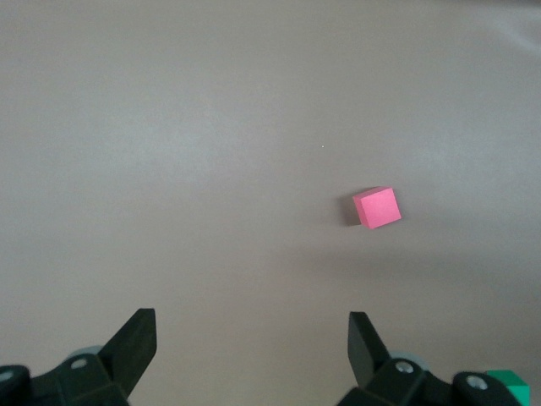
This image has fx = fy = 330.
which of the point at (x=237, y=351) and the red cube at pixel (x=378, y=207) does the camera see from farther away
My answer is the point at (x=237, y=351).
